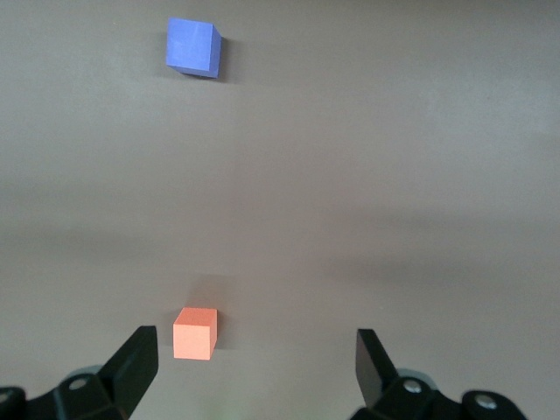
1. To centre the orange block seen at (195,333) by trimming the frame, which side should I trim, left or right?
Right
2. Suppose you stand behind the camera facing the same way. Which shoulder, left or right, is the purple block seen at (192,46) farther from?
Right
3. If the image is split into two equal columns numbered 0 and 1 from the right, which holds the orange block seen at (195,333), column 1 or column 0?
Column 1
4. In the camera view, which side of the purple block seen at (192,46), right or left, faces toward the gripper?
Right
